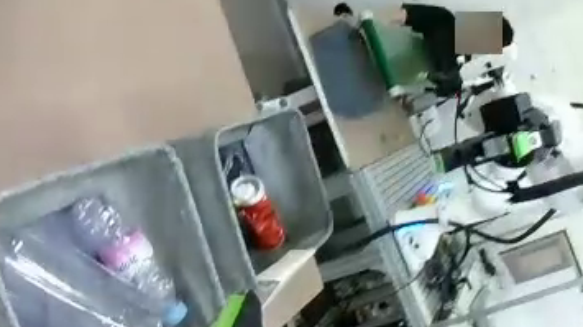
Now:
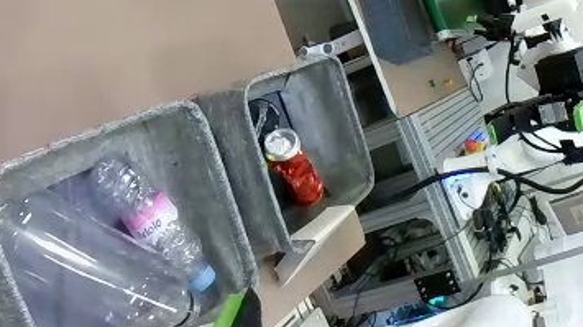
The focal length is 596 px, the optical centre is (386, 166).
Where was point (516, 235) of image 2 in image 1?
[466, 285]
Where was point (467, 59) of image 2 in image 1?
[417, 116]
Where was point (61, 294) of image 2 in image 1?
[45, 321]
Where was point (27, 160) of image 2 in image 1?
[22, 189]
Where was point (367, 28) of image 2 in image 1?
[321, 84]
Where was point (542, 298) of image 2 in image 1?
out of view
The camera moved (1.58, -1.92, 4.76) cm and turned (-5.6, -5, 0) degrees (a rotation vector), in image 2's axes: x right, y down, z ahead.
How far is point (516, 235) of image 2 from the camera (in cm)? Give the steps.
Match in image 1: (466, 285)
Lens distortion: small
With the camera's turn undone = (466, 285) rotated by (5.6, 5, 0) degrees = (518, 227)
Shift in y = 227 − 235 = -8 px, too small to triangulate
Estimated depth ≈ 231.3 cm
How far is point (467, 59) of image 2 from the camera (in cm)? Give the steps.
Match in image 1: (417, 116)
Lens distortion: small
With the camera's turn undone = (417, 116) rotated by (5.6, 5, 0) degrees = (470, 56)
Shift in x = 470 − 467 = 3 px, too small to triangulate
Estimated depth ≈ 260.1 cm
